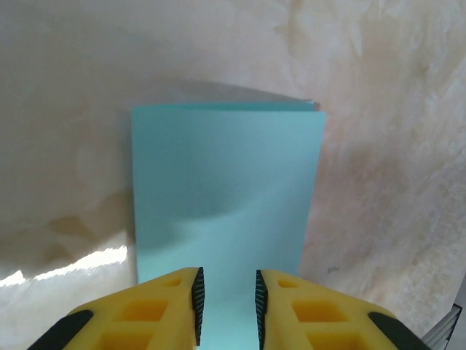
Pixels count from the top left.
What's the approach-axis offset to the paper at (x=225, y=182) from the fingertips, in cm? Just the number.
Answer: 4.0
